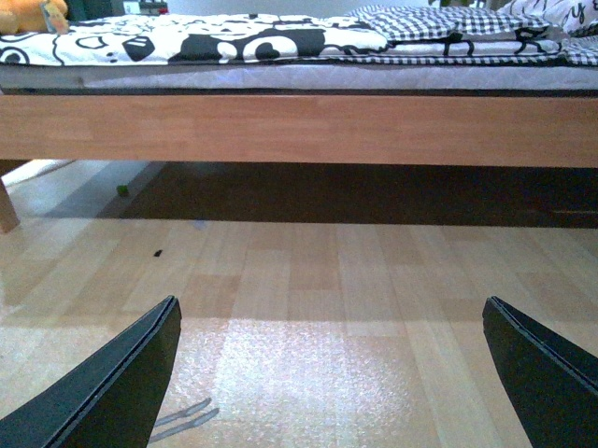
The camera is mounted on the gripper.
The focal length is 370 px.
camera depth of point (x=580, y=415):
71 mm.
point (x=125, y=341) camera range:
81 mm.
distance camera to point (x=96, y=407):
67 mm.
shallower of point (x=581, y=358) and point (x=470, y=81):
Point (x=581, y=358).
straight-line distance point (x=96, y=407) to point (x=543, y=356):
90 mm.
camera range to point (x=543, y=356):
79 mm.
